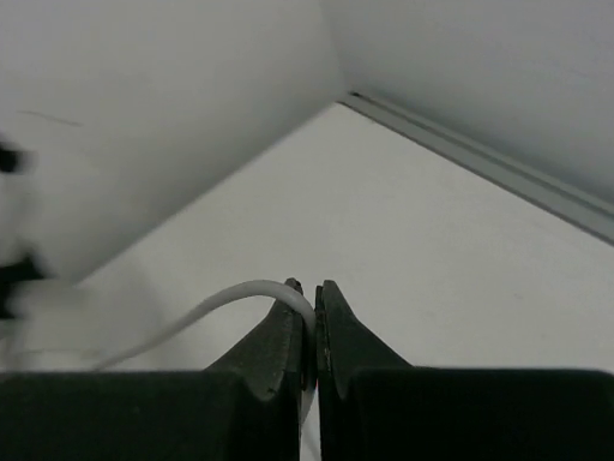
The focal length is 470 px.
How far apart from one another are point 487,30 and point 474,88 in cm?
8.2

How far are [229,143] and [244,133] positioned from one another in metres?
0.029

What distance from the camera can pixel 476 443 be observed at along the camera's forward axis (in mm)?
31

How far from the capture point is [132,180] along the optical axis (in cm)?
71.7

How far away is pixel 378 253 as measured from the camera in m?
0.507

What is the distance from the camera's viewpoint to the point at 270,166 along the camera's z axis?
0.671m

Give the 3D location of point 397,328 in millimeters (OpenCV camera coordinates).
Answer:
(85, 91, 443)

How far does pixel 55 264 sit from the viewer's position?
2.356 ft

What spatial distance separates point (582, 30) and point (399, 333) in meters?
0.314

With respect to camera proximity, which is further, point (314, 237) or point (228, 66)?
point (228, 66)

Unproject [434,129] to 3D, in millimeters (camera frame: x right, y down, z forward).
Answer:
(173, -137, 630)

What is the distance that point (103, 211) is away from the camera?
0.717 meters

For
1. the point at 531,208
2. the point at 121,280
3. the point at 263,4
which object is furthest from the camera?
the point at 263,4

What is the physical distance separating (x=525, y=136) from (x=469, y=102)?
8.5cm

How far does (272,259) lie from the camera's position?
55.1 cm

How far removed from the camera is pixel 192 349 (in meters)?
0.505

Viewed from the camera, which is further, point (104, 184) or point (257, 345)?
point (104, 184)

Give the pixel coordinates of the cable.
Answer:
(208,310)
